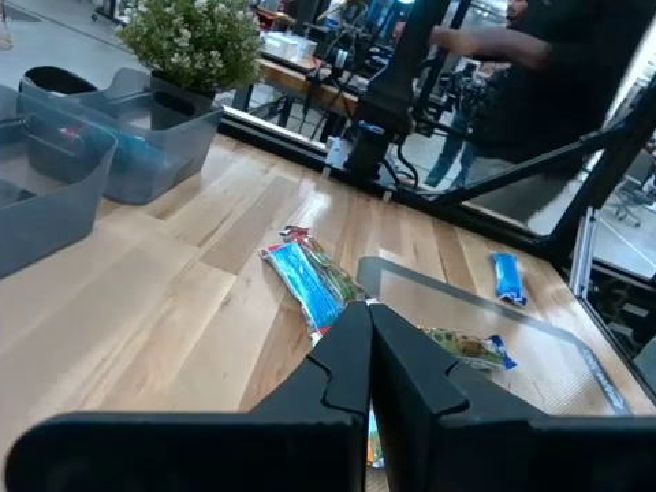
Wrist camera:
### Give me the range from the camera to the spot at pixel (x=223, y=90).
about 0.593 meters

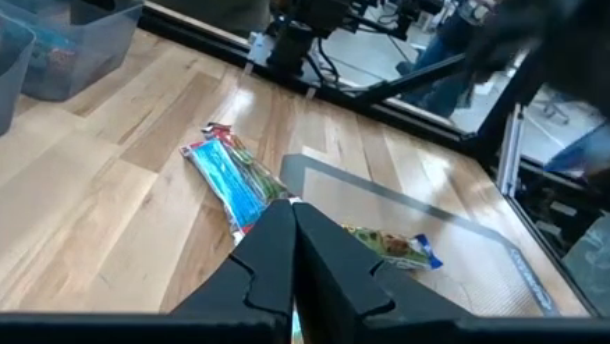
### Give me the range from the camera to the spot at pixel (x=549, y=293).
about 0.502 meters

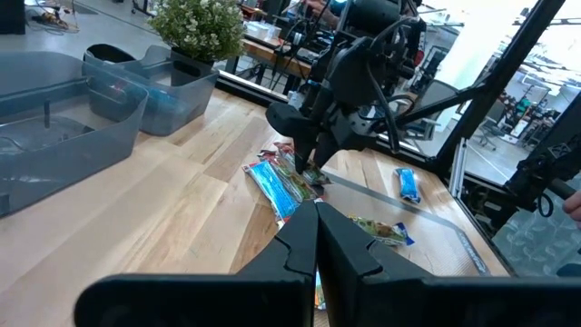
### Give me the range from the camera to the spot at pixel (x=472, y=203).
about 0.779 meters

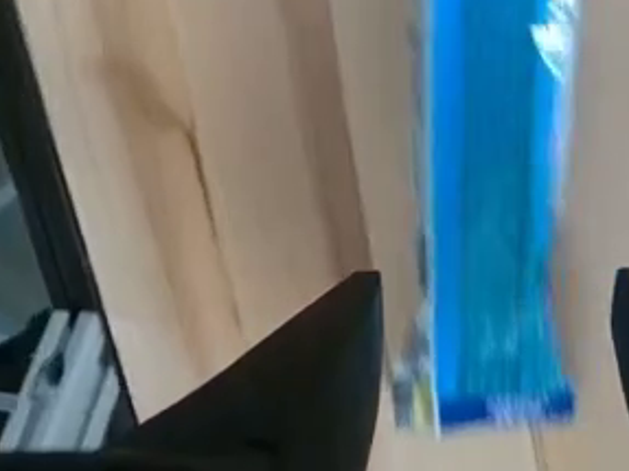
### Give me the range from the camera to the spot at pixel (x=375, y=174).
about 0.166 meters

